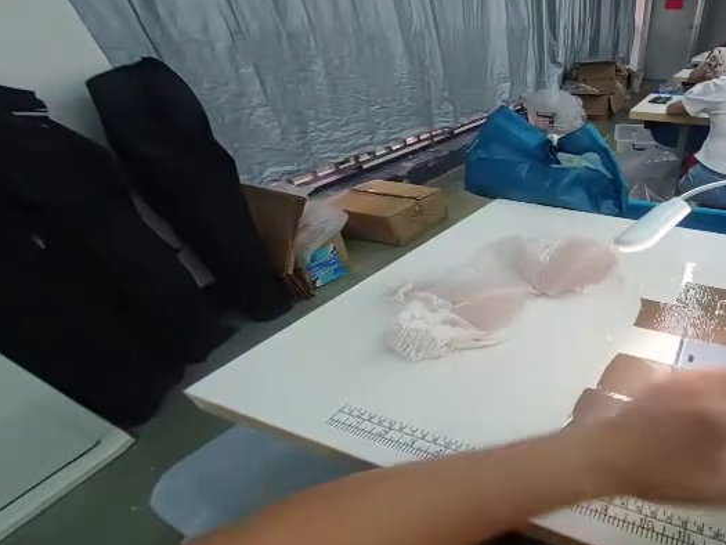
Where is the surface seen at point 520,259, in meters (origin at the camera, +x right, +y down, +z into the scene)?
(0.176, -0.018, 0.523)

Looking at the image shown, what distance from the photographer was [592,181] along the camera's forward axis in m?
0.679

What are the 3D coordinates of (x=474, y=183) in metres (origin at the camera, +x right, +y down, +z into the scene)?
(0.175, -0.205, 0.766)

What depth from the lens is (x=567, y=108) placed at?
3.058m

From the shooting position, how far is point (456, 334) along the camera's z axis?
432 millimetres

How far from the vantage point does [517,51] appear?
3.088 m

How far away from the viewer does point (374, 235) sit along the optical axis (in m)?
2.027

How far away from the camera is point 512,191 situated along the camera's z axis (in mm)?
722

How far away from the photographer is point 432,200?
7.142 feet

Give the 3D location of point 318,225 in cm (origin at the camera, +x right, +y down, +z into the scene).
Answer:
(-14.9, -22.9, 181.1)

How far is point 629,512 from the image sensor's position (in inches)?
10.32

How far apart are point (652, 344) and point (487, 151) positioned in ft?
1.805

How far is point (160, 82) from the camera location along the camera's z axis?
1328mm
